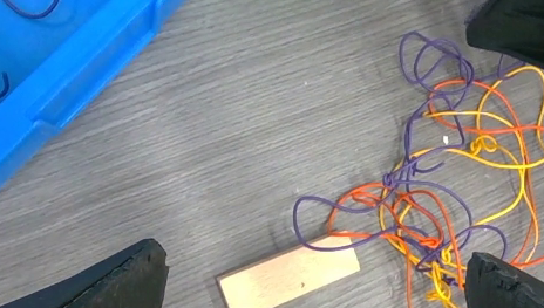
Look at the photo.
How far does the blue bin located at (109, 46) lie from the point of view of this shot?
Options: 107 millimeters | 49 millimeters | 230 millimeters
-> 230 millimeters
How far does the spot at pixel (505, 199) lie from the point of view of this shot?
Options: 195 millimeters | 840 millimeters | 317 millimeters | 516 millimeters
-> 317 millimeters
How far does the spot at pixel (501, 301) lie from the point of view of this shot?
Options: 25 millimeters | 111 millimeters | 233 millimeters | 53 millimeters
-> 111 millimeters
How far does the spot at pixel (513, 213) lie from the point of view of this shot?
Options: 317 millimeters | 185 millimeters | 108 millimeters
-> 317 millimeters
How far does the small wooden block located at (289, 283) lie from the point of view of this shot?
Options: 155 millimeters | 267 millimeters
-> 267 millimeters
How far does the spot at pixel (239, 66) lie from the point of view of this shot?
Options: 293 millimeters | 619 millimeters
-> 293 millimeters
